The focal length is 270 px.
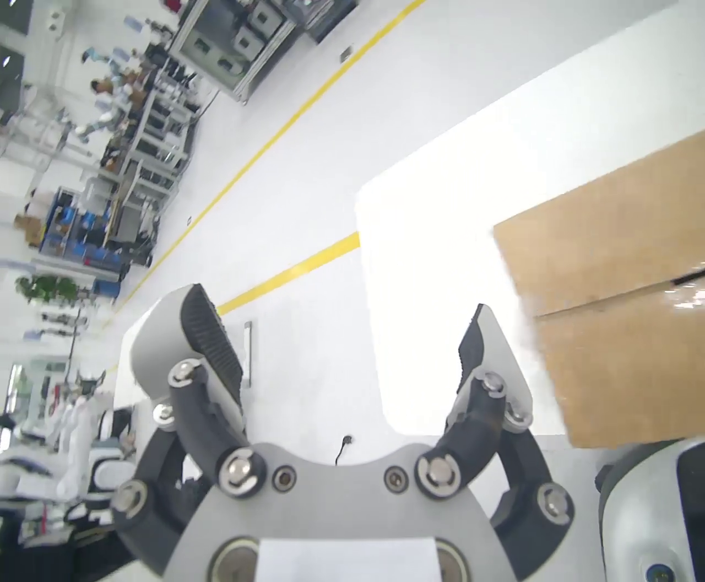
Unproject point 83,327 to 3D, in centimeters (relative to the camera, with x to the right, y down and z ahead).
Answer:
(-554.1, 71.8, 533.4)

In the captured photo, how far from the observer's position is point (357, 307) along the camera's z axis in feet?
4.537

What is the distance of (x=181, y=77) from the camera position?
4404 mm

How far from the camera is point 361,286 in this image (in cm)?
139.3

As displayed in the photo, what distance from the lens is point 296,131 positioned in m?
2.158

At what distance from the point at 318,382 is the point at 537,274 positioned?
1.319m

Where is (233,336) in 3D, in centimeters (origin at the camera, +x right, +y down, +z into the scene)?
(-88.5, 34.6, 214.1)

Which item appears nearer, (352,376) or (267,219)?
(352,376)

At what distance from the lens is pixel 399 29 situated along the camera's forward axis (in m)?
1.606

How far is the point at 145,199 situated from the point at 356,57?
176.38 inches

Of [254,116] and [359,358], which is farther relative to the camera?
[254,116]

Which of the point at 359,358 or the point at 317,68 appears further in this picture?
the point at 317,68

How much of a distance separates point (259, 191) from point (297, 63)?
4.334ft

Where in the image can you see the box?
(622, 308)

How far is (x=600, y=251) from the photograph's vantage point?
239mm

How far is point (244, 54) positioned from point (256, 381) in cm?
326.6

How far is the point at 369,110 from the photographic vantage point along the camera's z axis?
1.632m

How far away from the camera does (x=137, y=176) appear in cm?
402.8
